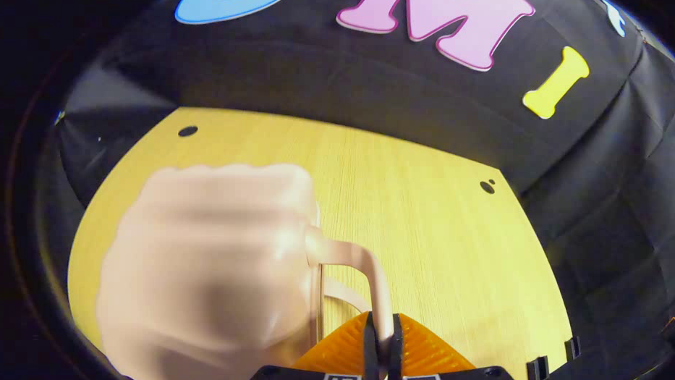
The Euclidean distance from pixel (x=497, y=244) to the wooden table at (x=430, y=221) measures 19.2cm.
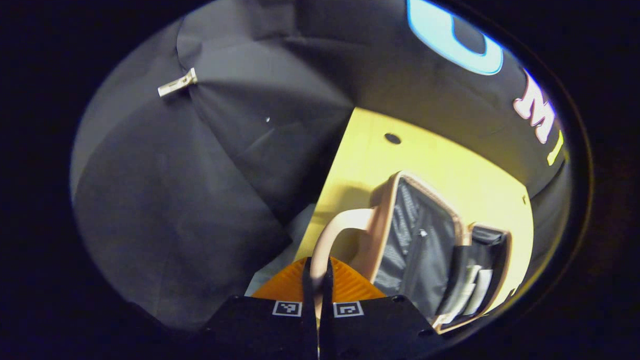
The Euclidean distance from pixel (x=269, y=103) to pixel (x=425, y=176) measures 48.9cm.
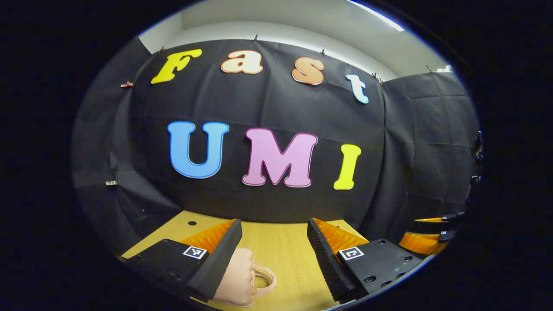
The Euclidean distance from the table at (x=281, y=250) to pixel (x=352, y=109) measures 99.2cm.
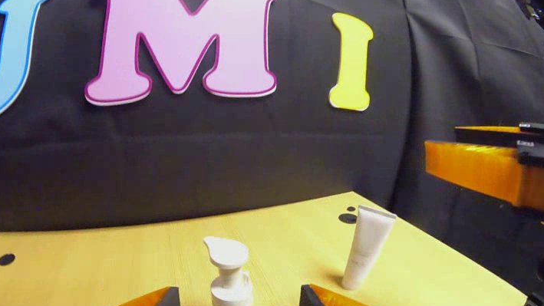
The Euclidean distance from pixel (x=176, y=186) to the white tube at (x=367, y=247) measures 38.9cm.
